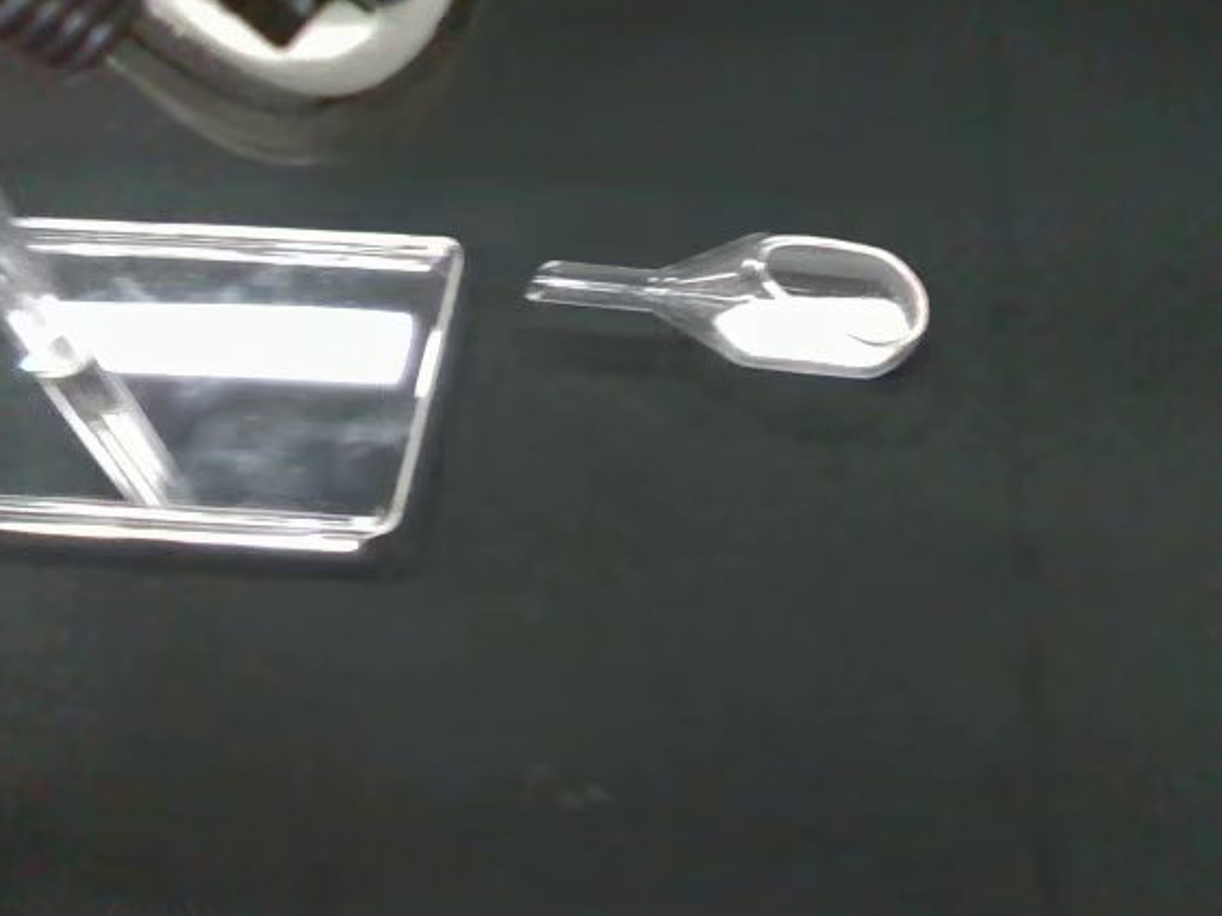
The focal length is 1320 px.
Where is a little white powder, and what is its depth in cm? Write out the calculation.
Pixel: (795, 331)
Endpoints: (721, 334), (908, 334)
Apparent span = 908 − 721 = 187 px
Physical span ≈ 5.1 cm
Depth = focal length × physical span / apparent span = 1320 × 5.1 / 187 = 36.0 cm
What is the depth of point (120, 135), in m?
0.426
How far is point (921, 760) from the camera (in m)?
0.297
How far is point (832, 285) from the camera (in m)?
0.372
